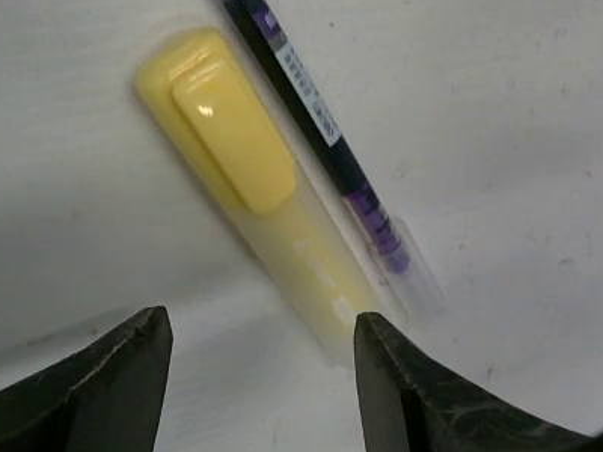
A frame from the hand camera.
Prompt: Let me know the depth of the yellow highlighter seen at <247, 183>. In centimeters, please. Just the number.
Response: 14.6

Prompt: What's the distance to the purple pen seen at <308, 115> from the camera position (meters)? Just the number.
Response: 0.156

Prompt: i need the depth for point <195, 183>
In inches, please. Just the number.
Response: 6.2

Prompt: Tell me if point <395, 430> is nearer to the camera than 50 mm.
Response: No.

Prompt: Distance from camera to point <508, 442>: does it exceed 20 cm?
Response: No.

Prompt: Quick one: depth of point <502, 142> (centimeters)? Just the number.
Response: 20.3

